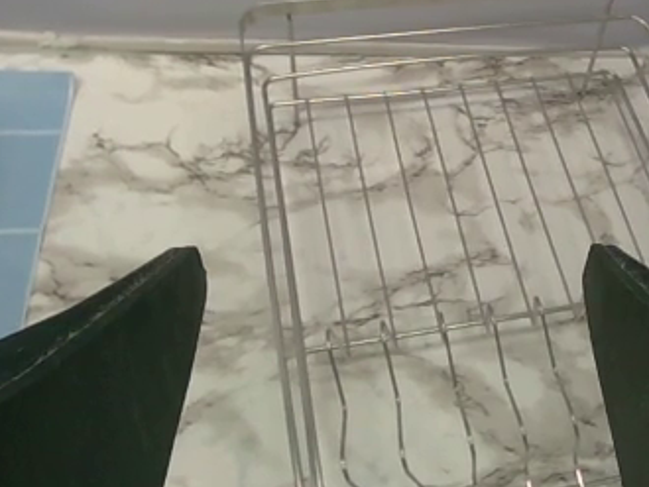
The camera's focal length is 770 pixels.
Query: Camera distance of the rack seen at (457, 281)? Use meters. Roughly is fine. Just the number.
Result: 0.54
Query: Less than 0.24 m from the camera: is that where point (286, 413) is? Return a boolean.
Result: False
Query: Is point (61, 91) nearer than 1 m to the camera or not? Return a boolean.
Result: True
Query: Estimate the distance between the camera and point (327, 258). Use meters. Roughly is fine. Just the number.
Result: 0.54
Query: What's the distance from my viewpoint to point (197, 195)? Use meters. Roughly is fine. Just the number.
Result: 0.57
Query: Which of point (384, 28) or point (543, 283) is the shorter distance from the camera?
Result: point (543, 283)
